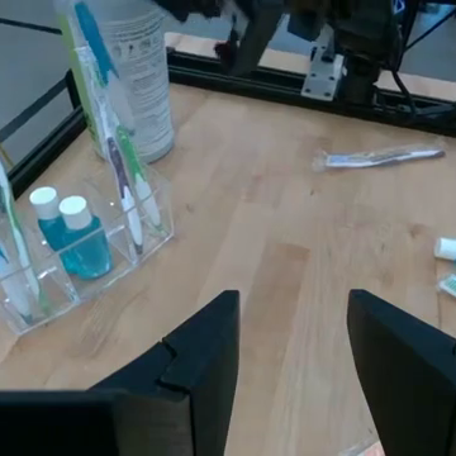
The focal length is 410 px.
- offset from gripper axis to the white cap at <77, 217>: left by 6 in / down by 2 in
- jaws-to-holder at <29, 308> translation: left by 8 in / down by 5 in / forward by 8 in
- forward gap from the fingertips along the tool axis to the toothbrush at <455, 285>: 11 in
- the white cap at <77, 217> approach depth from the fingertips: 9 in
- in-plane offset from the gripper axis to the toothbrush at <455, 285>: right by 8 in / down by 5 in
